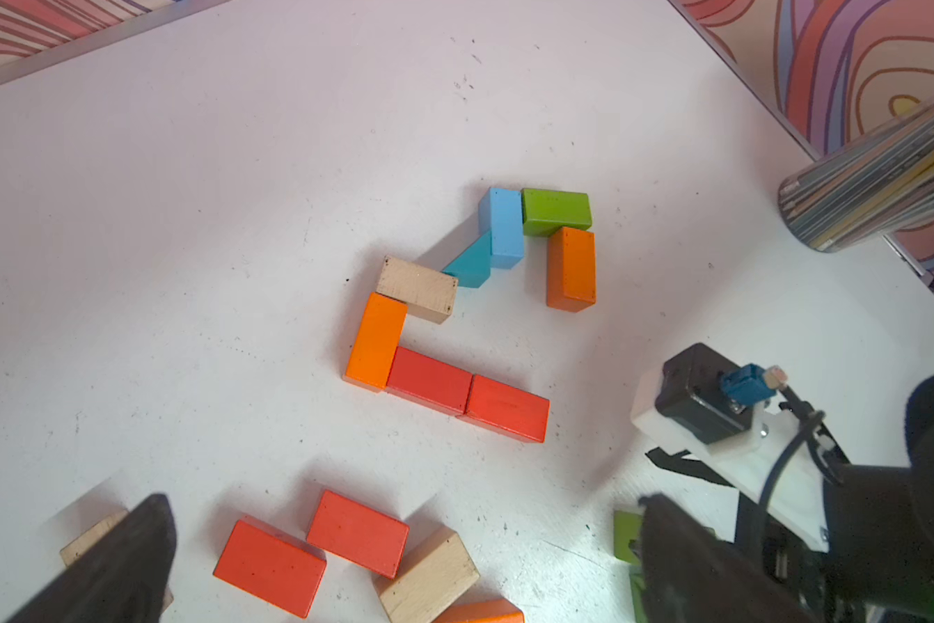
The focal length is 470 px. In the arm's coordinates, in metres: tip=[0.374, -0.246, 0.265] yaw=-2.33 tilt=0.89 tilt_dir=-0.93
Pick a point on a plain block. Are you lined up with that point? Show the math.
Plain block: pixel (353, 531)
Going straight down, the gripper lands at: (326, 485)
Error right in the picture ≈ 0.016 m
Error up in the picture ≈ -0.024 m
Picture right, in the arm's axes = (cos(yaw), sin(yaw)) = (cos(-2.33), sin(-2.33)) = (-0.688, -0.725)
Picture up, in the arm's axes = (-sin(yaw), cos(yaw)) = (0.725, -0.688)
Move = error right · picture right + error up · picture up = 0.016 · (-0.688, -0.725) + (-0.024) · (0.725, -0.688) = (-0.028, 0.005) m
New position = tip + move = (0.374, -0.246) + (-0.028, 0.005) = (0.346, -0.241) m
Length of the move = √((-0.028)² + 0.005²) = 0.028 m
Lined up (within 0.02 m)? 0.028 ≥ 0.02, so no
